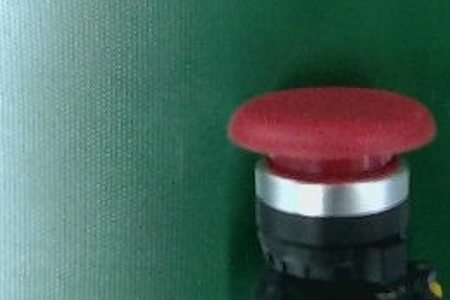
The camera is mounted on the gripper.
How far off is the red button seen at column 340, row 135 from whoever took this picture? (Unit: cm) 15.1 cm.
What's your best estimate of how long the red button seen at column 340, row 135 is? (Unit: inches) 1.6 in.
